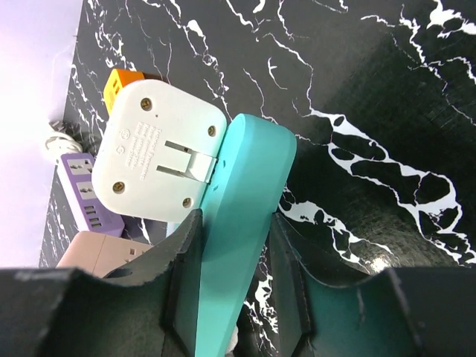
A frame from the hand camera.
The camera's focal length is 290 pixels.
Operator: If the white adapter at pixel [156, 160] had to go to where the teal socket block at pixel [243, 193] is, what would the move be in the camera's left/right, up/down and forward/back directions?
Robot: right: 4.2 centimetres / down: 1.5 centimetres / back: 0.9 centimetres
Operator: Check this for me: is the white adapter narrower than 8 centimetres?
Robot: yes
